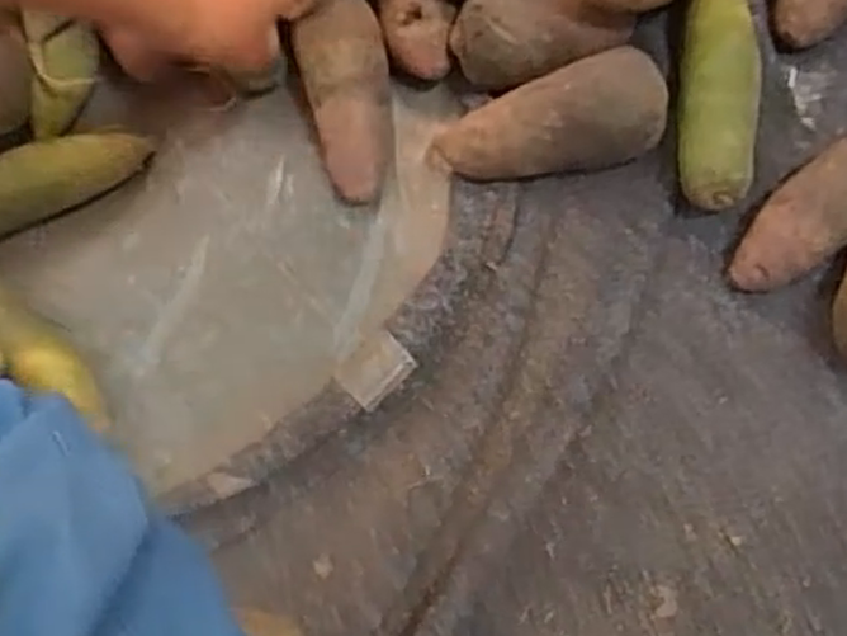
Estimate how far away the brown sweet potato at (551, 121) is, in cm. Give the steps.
Endpoints: (451, 170), (664, 77)
Actual span ≈ 17.1 cm
Span in the image = √((664 - 451)² + (170 - 77)²) = 232 px
Focal length ≈ 940 px
Distance from the camera = focal length · actual span / span in the image = 940 · 17.1 / 232 = 69.3 cm
